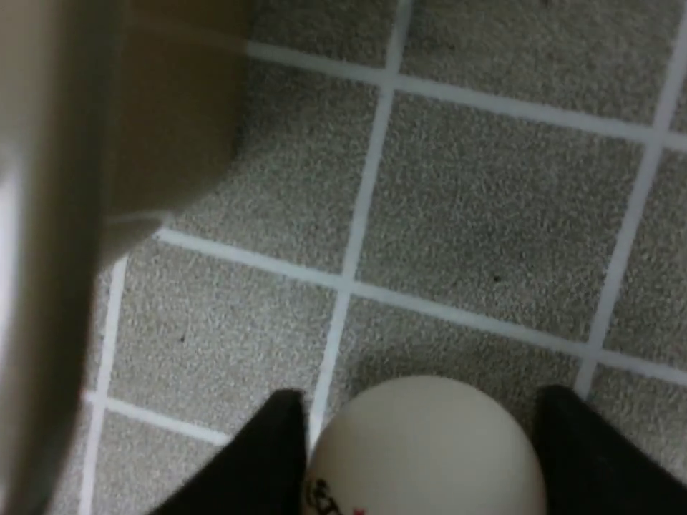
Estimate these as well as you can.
In this picture, how far from the camera is point [489, 144]?
1: 118 millimeters
2: 81 millimeters
3: 172 millimeters

1

Checking: how far is point [552, 435] from my camera right now?
1: 60 millimeters
2: 21 millimeters
3: 35 millimeters
4: 102 millimeters

4

Say which is more distant from the camera: point [656, 278] or point [181, 444].
1: point [656, 278]
2: point [181, 444]

2

How much distance separates the camera from point [351, 121]?
1: 224 millimeters
2: 399 millimeters
3: 125 millimeters

3

What is the distance between the camera and point [608, 192]?
1: 244 millimeters
2: 113 millimeters

2

What distance is point [681, 337] from the camera at?
1: 69 millimeters
2: 113 millimeters

2

